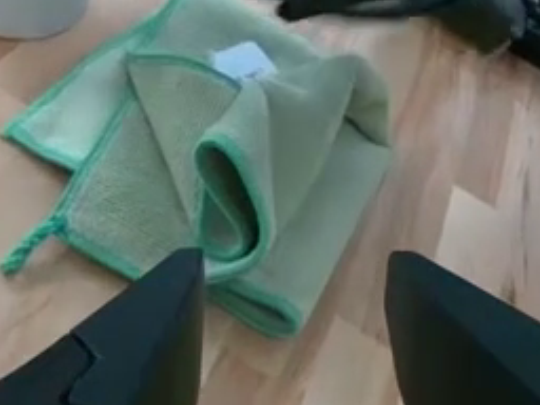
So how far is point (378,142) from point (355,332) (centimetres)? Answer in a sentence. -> The actual distance between point (378,142) and point (355,332) is close to 14.0 cm.
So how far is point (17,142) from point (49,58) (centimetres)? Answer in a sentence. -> The actual distance between point (17,142) and point (49,58) is close to 6.8 cm.
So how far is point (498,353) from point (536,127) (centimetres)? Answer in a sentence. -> The actual distance between point (498,353) and point (536,127) is close to 50.0 cm.
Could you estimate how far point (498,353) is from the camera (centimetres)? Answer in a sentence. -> The photo places point (498,353) at a depth of 7.2 cm.
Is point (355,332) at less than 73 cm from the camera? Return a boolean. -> true
